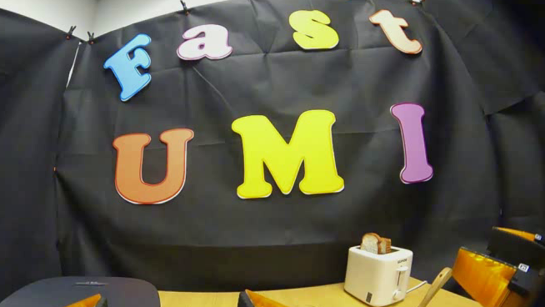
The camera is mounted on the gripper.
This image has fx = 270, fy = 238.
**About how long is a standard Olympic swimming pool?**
50 metres

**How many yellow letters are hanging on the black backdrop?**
There are two yellow letters on the backdrop.

**how far apart point (11, 157) and the toaster @ (377, 274)
Give it in centimeters. No need to be exact.**
123 cm

**What's the z-distance of the toaster @ (377, 274) from the camera? Give it in centimeters. No need to be exact.**
55 cm

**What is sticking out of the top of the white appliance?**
Slices of bread are sticking out of the top of the white toaster.

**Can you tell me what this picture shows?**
It shows colourful letters spelling "Fast UMI" on a black backdrop, above a light wooden table with a white toaster on it and orange gripper parts at the edges of the view.

